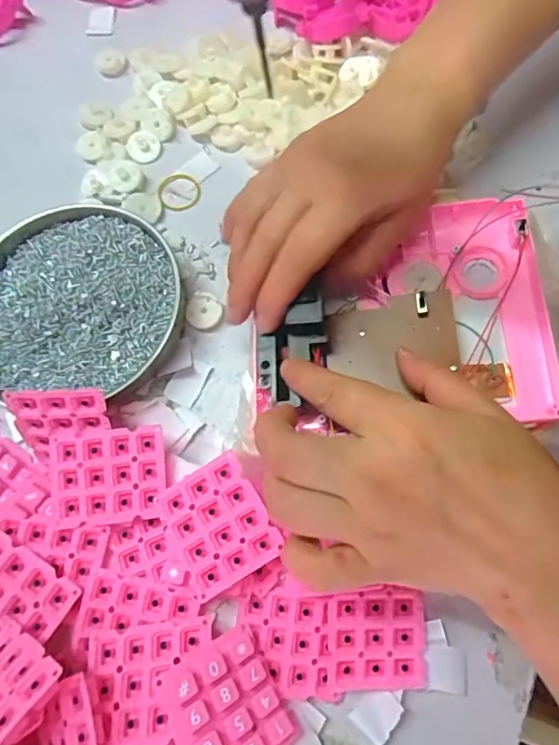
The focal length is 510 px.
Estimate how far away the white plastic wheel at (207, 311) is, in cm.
33.1
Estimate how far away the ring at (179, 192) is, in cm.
36.4
